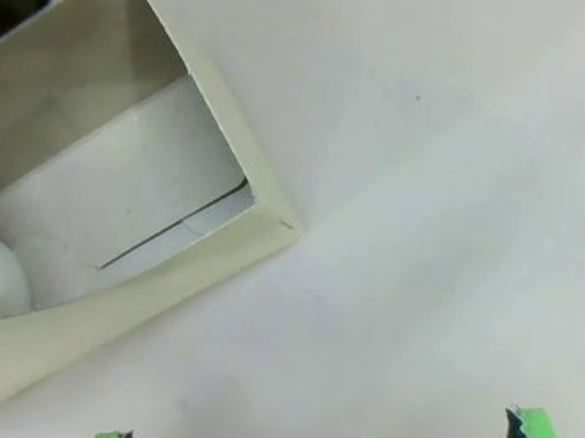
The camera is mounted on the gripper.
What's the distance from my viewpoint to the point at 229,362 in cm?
approx. 24.2 cm
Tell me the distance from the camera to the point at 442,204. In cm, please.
approx. 23.8 cm
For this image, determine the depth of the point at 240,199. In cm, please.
approx. 25.0 cm
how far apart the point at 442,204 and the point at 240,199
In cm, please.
approx. 7.8 cm
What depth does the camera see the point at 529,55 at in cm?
approx. 24.1 cm
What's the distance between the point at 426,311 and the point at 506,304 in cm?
approx. 3.0 cm
